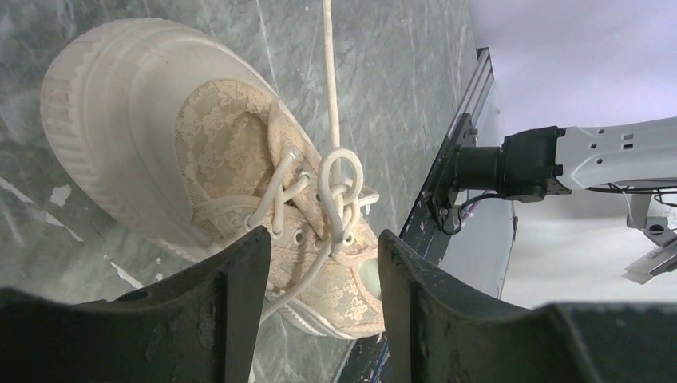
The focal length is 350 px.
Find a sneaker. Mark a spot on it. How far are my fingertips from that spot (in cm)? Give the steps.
Where the fingertips would meet: at (323, 234), depth ≈ 14.9 cm
Sneaker: at (182, 145), depth ≈ 13.3 cm
Forward = object depth - fingertip depth = 13.3 - 14.9 = -1.6 cm
Right of the fingertips ≈ -5.4 cm
Down from the fingertips ≈ -3.6 cm
Distance = √(forward² + right² + down²) = √((-1.6)² + (-5.4)² + (-3.6)²) = 6.7 cm
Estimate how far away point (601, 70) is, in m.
0.586
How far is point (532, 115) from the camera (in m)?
0.704
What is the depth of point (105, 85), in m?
0.114
